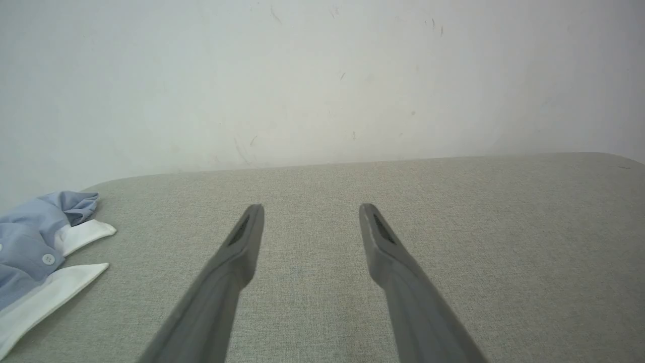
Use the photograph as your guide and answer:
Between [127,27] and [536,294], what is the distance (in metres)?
0.686

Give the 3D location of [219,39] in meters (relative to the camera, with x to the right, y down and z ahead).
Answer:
(-0.183, -0.248, 0.448)

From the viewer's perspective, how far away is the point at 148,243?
0.952ft

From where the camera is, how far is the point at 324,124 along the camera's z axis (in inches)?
21.63

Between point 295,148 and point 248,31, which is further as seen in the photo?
point 295,148

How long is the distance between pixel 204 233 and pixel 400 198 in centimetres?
25.3

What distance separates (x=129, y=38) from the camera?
1.438 ft

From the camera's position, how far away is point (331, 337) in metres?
0.195

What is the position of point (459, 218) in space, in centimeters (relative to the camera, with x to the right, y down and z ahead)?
(16.7, 5.2, 29.9)

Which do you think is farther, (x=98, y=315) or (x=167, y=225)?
(x=167, y=225)

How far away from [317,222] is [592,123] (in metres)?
0.748

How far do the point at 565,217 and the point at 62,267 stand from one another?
599 millimetres

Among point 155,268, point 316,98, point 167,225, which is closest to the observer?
point 155,268

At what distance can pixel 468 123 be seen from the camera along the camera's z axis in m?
0.562

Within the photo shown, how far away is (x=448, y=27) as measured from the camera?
450 mm

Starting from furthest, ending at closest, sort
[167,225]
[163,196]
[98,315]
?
[163,196] → [167,225] → [98,315]

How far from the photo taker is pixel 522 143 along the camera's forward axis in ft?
1.972

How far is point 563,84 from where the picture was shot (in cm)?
51.9

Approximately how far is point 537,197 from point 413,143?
28.4 centimetres

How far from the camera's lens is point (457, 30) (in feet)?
1.489

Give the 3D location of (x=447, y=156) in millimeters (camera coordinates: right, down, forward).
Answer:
(309, -48, 608)

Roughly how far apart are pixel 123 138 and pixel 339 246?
563 millimetres

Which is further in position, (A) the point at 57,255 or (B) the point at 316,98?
(B) the point at 316,98
